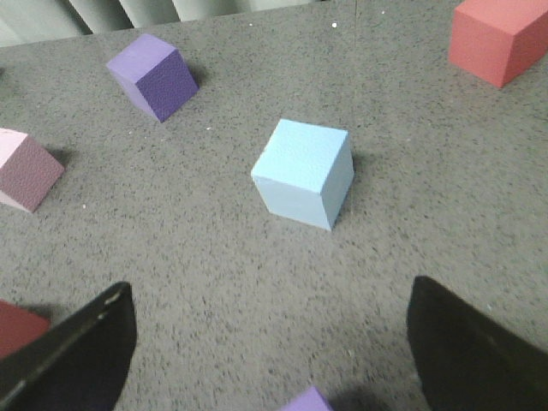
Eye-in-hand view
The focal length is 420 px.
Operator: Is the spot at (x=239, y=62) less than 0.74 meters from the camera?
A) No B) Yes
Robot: B
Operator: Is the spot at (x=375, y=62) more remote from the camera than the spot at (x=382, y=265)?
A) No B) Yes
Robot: B
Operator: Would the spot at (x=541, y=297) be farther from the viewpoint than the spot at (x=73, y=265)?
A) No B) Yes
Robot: A
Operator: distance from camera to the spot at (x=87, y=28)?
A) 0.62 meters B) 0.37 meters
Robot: A
